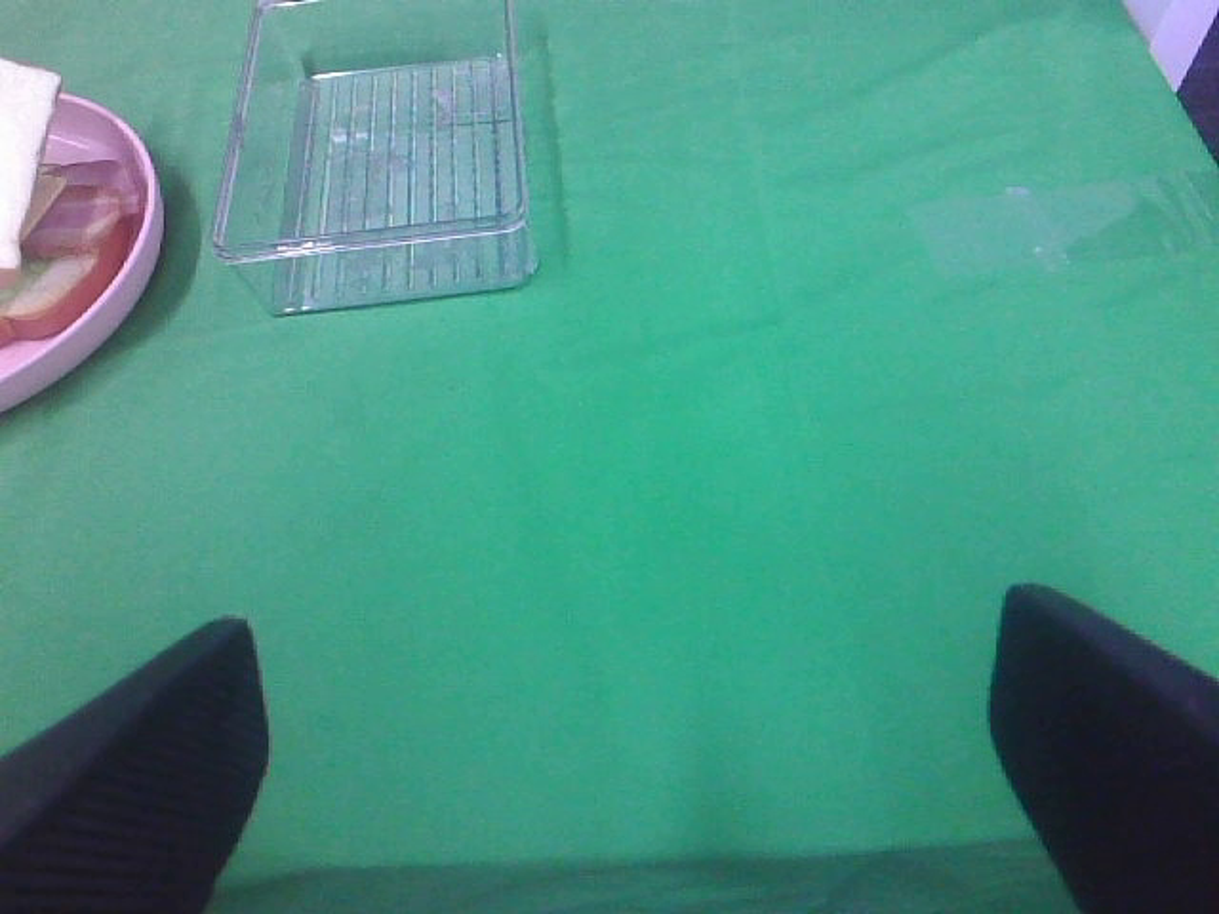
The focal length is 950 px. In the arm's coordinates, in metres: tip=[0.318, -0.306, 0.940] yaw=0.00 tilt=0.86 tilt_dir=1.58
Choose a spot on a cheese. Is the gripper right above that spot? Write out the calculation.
Cheese: pixel (27, 86)
Spot straight below the gripper: (595, 830)
Gap right in the image ≈ -0.244 m
Gap up in the image ≈ 0.291 m
Image right, in the arm's axes = (cos(yaw), sin(yaw)) = (cos(0.00), sin(0.00)) = (1.000, 0.000)
Image up, in the arm's axes = (-sin(yaw), cos(yaw)) = (0.000, 1.000)
Move = gap right · image right + gap up · image up = -0.244 · (1.000, 0.000) + 0.291 · (0.000, 1.000) = (-0.244, 0.291) m
New position = tip + move = (0.318, -0.306) + (-0.244, 0.291) = (0.074, -0.015) m
Distance to move = √((-0.244)² + 0.291²) = 0.380 m
Lined up (within 0.02 m)? 0.380 ≥ 0.02, so no
